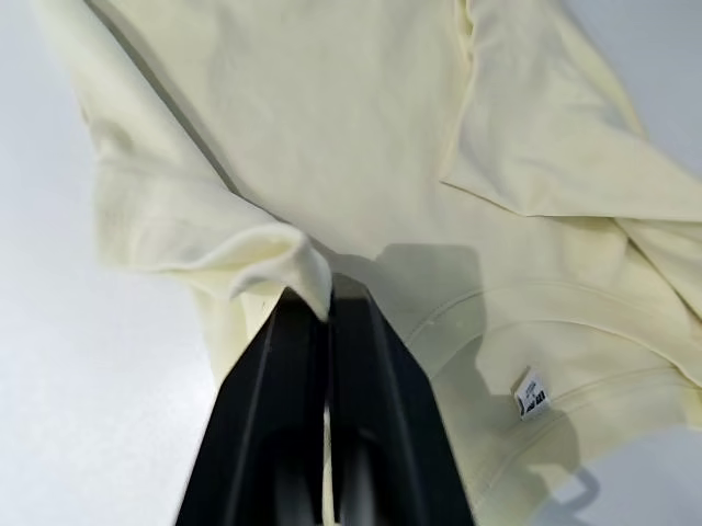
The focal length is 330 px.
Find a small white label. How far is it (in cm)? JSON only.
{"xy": [530, 395], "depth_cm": 14.2}
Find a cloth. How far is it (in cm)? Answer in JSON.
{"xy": [454, 150], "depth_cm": 16.2}
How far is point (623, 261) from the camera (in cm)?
15.7
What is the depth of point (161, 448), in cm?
13.2
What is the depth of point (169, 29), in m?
0.168
